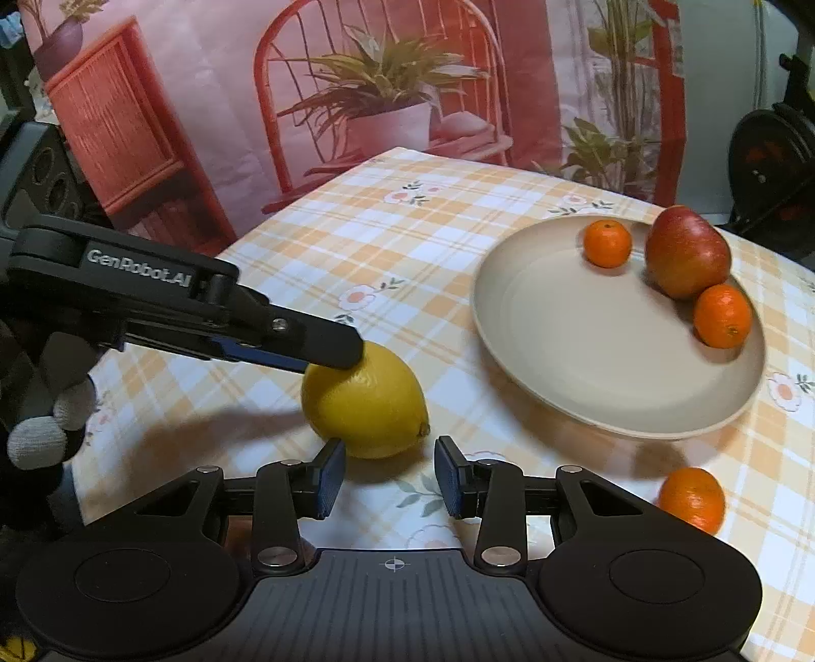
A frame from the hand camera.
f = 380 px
breadth of the lemon @ (372,405) - 0.052 metres.
depth reading for the lemon @ (372,405) - 0.158 metres.
the apple @ (688,258) → the beige plate @ (592,341) length - 0.085 metres.
depth at the beige plate - 0.206 metres.
distance camera to the apple - 0.173 metres.
